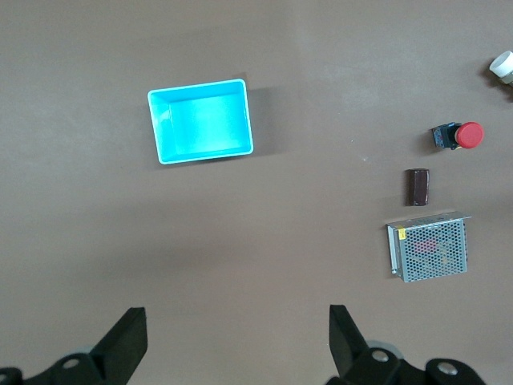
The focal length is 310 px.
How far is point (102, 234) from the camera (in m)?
0.560
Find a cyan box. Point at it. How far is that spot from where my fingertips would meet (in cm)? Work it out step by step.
Where the fingertips would meet: pixel (239, 313), depth ~ 16.4 cm
Cyan box: pixel (199, 120), depth ~ 52.2 cm
Ahead = object depth - fingertip depth = 52.2 - 16.4 = 35.8 cm
Right of the fingertips ~ -8.9 cm
Down from the fingertips ~ -18.9 cm
Straight-line distance = sqrt(ahead**2 + right**2 + down**2) = sqrt(35.8**2 + (-8.9)**2 + (-18.9)**2) = 41.4 cm
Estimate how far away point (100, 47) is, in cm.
50.2
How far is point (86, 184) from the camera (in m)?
0.543
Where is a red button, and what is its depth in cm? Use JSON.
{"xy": [467, 135], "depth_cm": 45.1}
